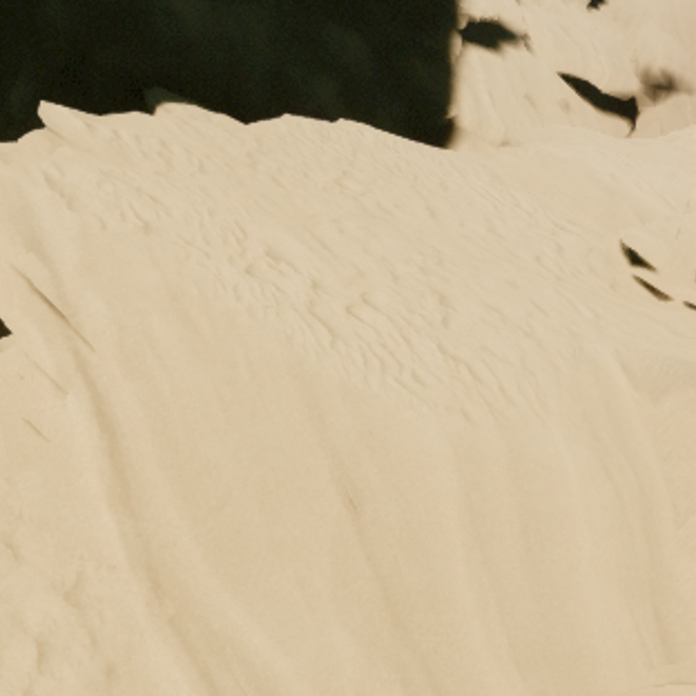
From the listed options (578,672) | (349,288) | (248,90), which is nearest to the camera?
(578,672)

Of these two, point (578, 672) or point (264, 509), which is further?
point (578, 672)

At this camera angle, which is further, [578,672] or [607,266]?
[607,266]

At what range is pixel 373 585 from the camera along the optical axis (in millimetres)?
6883

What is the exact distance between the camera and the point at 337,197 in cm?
1213

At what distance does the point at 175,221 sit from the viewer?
9043 millimetres

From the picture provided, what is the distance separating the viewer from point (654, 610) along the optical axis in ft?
26.2

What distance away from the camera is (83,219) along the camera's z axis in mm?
8469

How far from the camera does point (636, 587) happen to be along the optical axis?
8.00m

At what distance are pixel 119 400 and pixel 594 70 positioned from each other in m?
25.9

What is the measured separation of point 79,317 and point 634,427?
21.6 ft

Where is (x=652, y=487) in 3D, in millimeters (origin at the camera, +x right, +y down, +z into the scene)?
(3741, 1731, 8454)

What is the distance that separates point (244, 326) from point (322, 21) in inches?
652

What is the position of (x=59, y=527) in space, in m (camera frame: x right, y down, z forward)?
(-2.68, 1.70, 6.53)

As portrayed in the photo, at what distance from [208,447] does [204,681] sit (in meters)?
2.22

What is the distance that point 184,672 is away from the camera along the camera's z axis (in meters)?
6.08

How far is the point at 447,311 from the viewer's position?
9.37m

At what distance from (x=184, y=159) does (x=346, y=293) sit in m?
3.78

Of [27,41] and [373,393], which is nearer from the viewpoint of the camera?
[373,393]

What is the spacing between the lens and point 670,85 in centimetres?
2981

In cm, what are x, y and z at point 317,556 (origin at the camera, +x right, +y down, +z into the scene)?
(-30, 209, 685)

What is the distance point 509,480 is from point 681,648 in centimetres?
299

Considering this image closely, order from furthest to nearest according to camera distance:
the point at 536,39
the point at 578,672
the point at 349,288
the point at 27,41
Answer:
the point at 536,39, the point at 27,41, the point at 349,288, the point at 578,672
